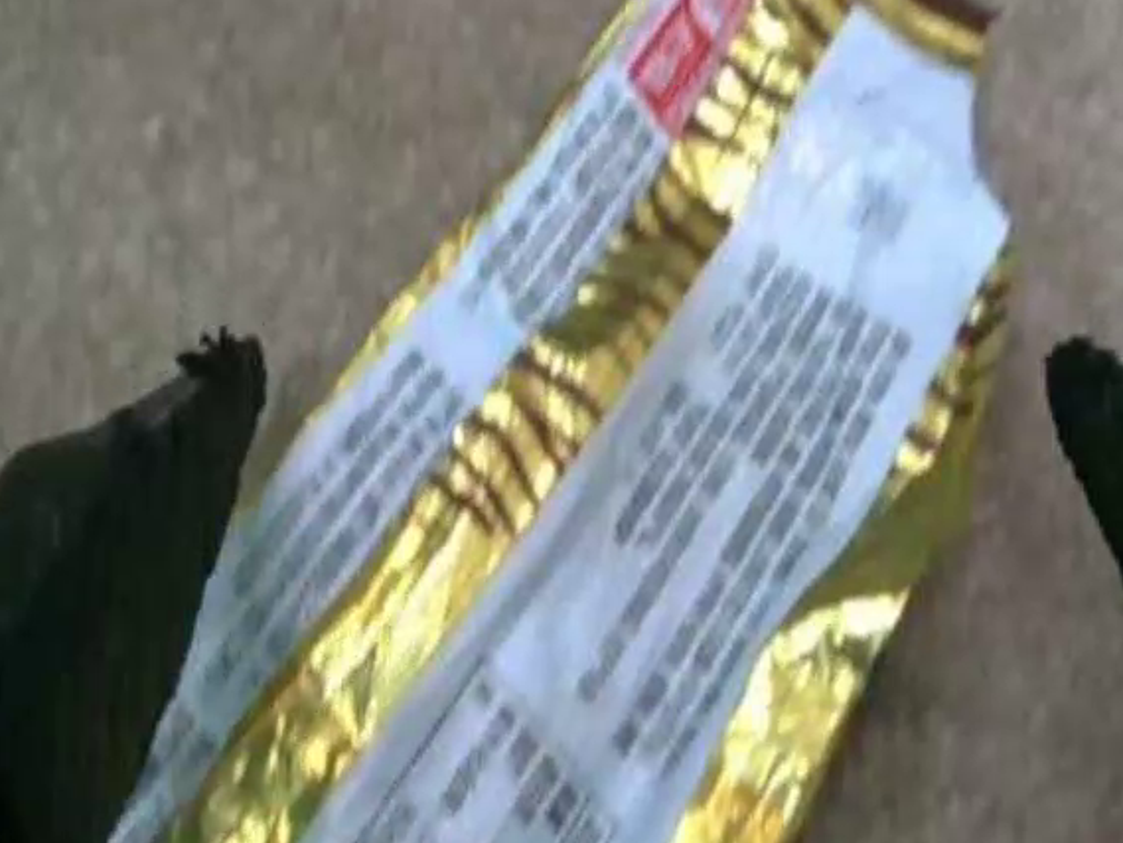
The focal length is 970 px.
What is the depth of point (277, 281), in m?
0.145
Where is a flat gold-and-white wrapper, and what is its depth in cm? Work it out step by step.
Pixel: (618, 553)
Edges: (312, 415), (863, 686)
Apparent size = √((863 - 312)² + (686 - 415)²) = 614 px
Physical size ≈ 7.9 cm
Distance = focal length · physical size / apparent size = 970 · 7.9 / 614 = 12.5 cm
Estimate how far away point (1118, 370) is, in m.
0.114
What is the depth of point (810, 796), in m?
0.122
